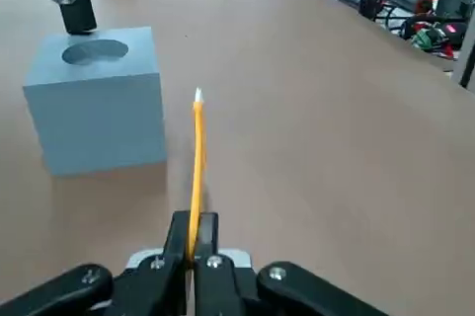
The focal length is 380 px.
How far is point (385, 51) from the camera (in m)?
0.489
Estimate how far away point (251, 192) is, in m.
0.272
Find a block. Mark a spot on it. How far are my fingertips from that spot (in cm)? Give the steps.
Where the fingertips would meet: pixel (198, 237), depth: about 15.6 cm
Block: pixel (92, 89), depth: about 25.2 cm
Forward = object depth - fingertip depth = 25.2 - 15.6 = 9.6 cm
Right of the fingertips: about -7.6 cm
Down from the fingertips: about -6.4 cm
Straight-line distance = sqrt(forward^2 + right^2 + down^2) = sqrt(9.6^2 + (-7.6)^2 + (-6.4)^2) = 13.8 cm
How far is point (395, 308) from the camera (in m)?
0.197
